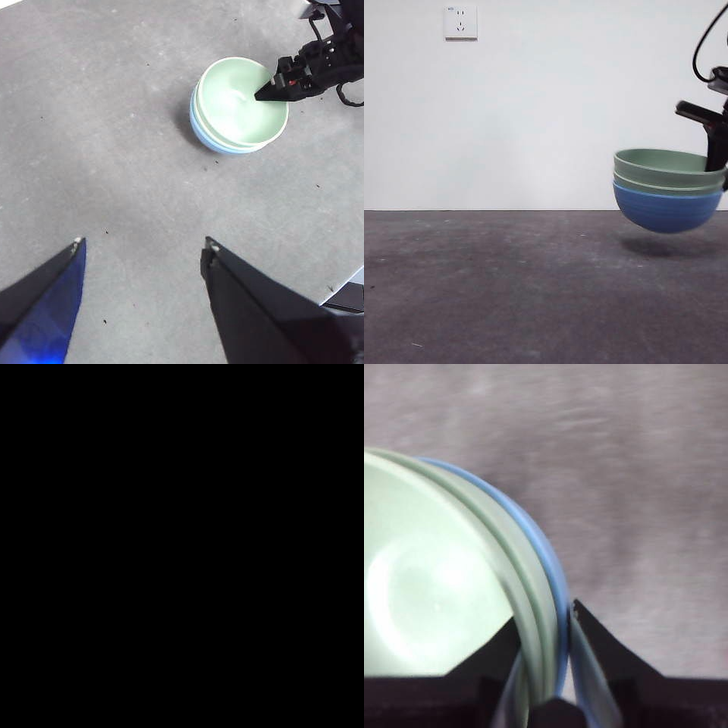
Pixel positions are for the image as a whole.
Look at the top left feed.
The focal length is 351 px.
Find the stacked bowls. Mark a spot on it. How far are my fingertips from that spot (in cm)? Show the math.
Where the fingertips would meet: pixel (144, 249), depth ≈ 13.3 cm
Stacked bowls: pixel (238, 107), depth ≈ 56.5 cm
Ahead = object depth - fingertip depth = 56.5 - 13.3 = 43.2 cm
Right of the fingertips ≈ 15.0 cm
Down from the fingertips ≈ -14.2 cm
Distance = √(ahead² + right² + down²) = √(43.2² + 15.0² + (-14.2)²) = 47.9 cm
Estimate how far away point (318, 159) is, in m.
0.604
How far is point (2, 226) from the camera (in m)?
0.523
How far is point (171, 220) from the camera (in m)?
0.538
